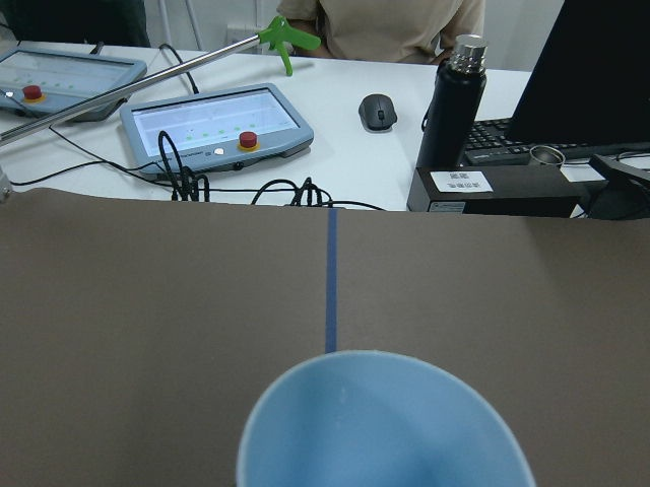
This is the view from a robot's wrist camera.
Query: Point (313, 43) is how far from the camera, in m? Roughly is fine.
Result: 1.05 m or so.
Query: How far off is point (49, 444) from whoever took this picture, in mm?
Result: I'd estimate 340 mm.
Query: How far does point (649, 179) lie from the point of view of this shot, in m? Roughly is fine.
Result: The camera is 0.73 m from point (649, 179).
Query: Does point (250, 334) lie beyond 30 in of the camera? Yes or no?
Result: no
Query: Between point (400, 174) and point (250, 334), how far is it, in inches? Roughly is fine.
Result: Best guess: 18 in.
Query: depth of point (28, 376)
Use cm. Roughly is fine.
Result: Its depth is about 38 cm.
